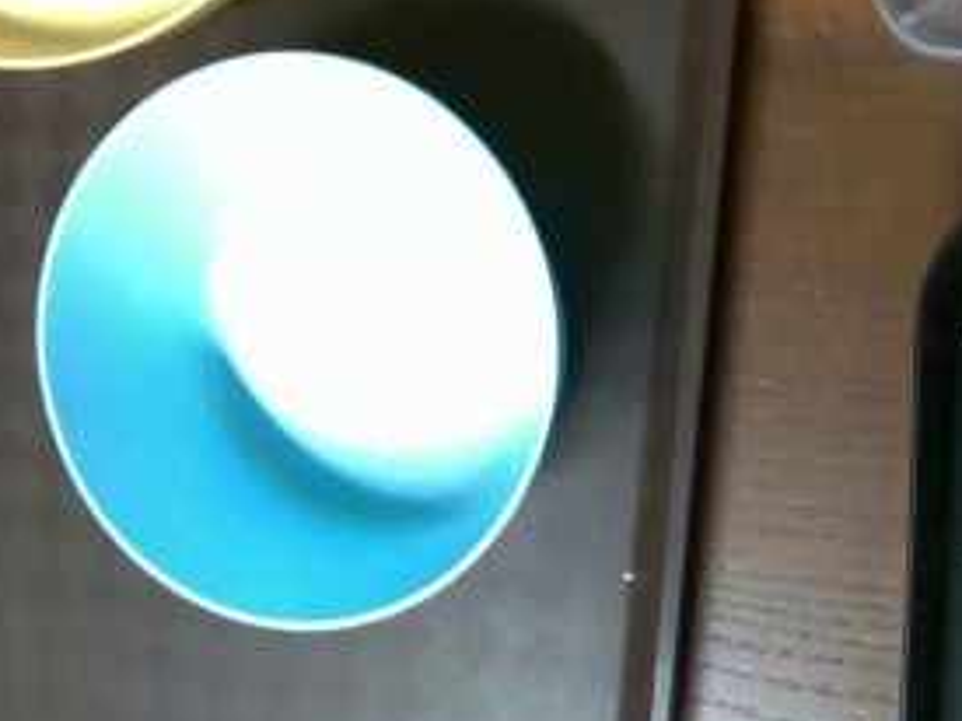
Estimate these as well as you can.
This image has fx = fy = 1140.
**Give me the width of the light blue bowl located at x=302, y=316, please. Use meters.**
0.114 meters

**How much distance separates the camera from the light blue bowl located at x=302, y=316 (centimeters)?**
28.2 centimeters, roughly.

